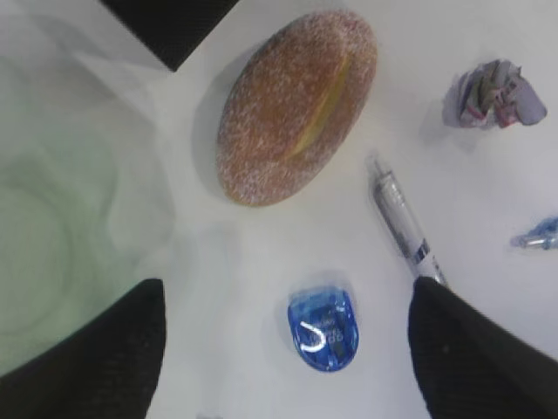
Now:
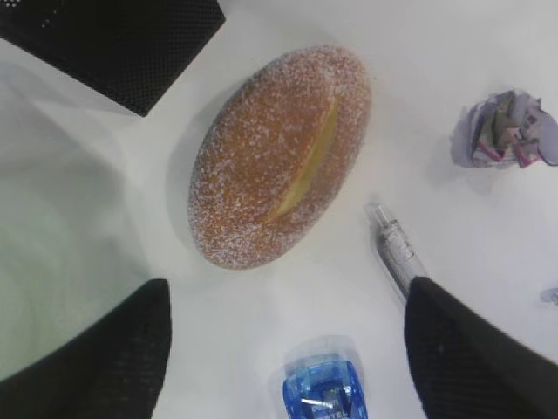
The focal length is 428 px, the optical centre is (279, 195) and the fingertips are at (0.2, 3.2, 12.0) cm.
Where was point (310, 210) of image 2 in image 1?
[321, 150]
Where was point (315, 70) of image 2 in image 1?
[331, 28]
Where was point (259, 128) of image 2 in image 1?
[282, 76]
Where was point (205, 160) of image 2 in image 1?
[234, 103]
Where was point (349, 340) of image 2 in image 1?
[345, 274]
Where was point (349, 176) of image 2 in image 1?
[354, 125]
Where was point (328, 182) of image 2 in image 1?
[337, 126]
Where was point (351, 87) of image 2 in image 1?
[361, 46]
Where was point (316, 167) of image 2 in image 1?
[327, 114]
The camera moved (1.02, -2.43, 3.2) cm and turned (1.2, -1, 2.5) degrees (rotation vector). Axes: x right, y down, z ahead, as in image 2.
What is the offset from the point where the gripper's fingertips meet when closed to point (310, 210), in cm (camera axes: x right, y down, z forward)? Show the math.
In image 1: (321, 150)
Lens distortion: small
With the camera's turn undone = (321, 150) rotated by (-1.2, 1, -2.5) degrees = (327, 157)
Parallax in y = 157 - 210 = -53 px
Pixels from centre = 157 - 195 = -38 px
Depth = (focal length * move down - pixels from centre * move ahead) / parallax = (428 * (-2.43) - (-38) * 3.2) / (-53) = (-1040.04 - (-121.6)) / (-53) = -918.44 / (-53) = 17.3 cm
Right of the camera = (x - centre x) * depth / focal length = (310 - 279) * 17.3 / 428 = 1.3 cm
Down from the camera = (y - centre y) * depth / focal length = (210 - 195) * 17.3 / 428 = 0.6 cm
Offset = (right, down, depth) - fingertips = (1.3, 0.6, 17.3) - (0.2, 3.2, 12.0) = (1.1, -2.6, 5.3) cm
If I closed now, would that point be between the fingertips? no
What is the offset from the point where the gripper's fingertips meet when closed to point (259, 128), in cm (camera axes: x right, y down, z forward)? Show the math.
In image 1: (282, 76)
Lens distortion: small
With the camera's turn undone = (282, 76) rotated by (-1.2, 1, -2.5) degrees = (284, 85)
Parallax in y = 85 - 128 = -43 px
Pixels from centre = 85 - 195 = -110 px
Depth = (focal length * move down - pixels from centre * move ahead) / parallax = (428 * (-2.43) - (-110) * 3.2) / (-43) = (-1040.04 - (-352)) / (-43) = -688.04 / (-43) = 16.0 cm
Right of the camera = (x - centre x) * depth / focal length = (259 - 279) * 16.0 / 428 = -0.7 cm
Down from the camera = (y - centre y) * depth / focal length = (128 - 195) * 16.0 / 428 = -2.5 cm
Offset = (right, down, depth) - fingertips = (-0.7, -2.5, 16.0) - (0.2, 3.2, 12.0) = (-0.9, -5.7, 4.0) cm
If I closed now, would that point be between the fingertips? no
